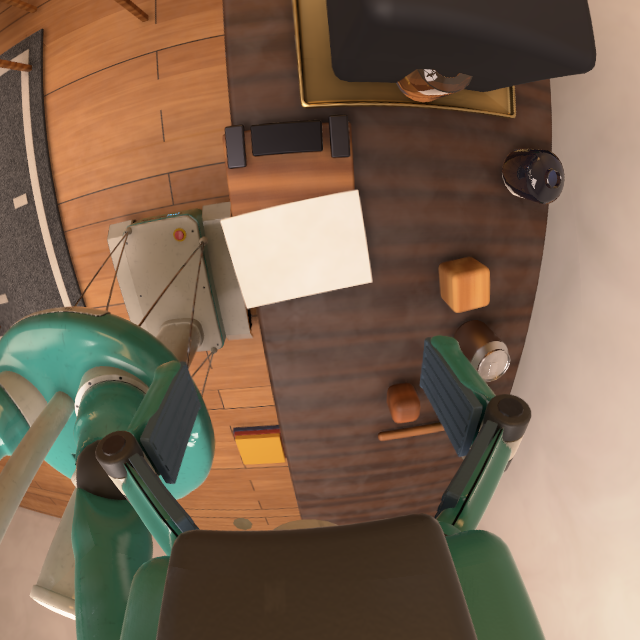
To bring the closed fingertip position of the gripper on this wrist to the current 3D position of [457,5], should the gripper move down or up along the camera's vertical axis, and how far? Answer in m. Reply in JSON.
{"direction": "up", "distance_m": 0.235}

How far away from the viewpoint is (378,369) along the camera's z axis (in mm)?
543

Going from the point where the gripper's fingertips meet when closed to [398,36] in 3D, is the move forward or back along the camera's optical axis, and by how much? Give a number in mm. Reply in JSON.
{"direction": "forward", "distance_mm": 40}

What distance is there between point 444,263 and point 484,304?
0.08m

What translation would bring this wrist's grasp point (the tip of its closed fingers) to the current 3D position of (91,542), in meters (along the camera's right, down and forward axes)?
(-0.227, 0.204, 0.094)

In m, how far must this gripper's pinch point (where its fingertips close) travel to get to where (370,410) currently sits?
0.48

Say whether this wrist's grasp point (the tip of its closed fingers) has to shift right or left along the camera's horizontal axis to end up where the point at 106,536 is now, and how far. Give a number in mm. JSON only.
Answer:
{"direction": "left", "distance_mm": 214}

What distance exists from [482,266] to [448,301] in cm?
7.1

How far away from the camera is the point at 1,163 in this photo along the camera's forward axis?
0.92 metres

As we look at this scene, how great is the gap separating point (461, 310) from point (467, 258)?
8.1 centimetres

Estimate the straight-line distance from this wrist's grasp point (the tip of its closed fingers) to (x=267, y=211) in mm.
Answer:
316

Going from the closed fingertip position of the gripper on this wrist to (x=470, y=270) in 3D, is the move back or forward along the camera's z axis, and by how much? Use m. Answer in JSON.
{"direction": "forward", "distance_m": 0.279}

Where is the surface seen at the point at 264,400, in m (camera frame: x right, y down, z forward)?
(-0.282, 0.409, 1.643)

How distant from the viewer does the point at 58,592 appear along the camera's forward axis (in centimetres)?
29.6

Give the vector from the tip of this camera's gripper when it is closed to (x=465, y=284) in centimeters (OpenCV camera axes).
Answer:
(20.0, -6.9, 28.1)

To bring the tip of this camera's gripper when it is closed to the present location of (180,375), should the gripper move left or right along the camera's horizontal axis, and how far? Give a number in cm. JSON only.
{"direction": "left", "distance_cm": 4.9}

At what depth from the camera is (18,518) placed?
2.17 metres

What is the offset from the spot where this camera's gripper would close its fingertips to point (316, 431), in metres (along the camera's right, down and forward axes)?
(-0.001, 0.187, 0.466)

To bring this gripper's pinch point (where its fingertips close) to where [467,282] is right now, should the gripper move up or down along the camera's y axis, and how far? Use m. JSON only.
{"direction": "up", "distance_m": 0.072}

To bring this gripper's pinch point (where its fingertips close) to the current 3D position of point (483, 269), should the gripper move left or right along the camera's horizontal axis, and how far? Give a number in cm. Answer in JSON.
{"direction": "right", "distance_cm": 22.6}
